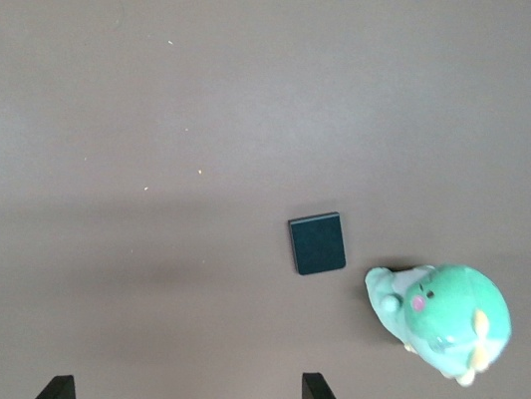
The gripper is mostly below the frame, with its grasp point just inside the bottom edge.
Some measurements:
(1) whats the distance gripper tips -> the plush toy
Solution: roughly 35.6 centimetres
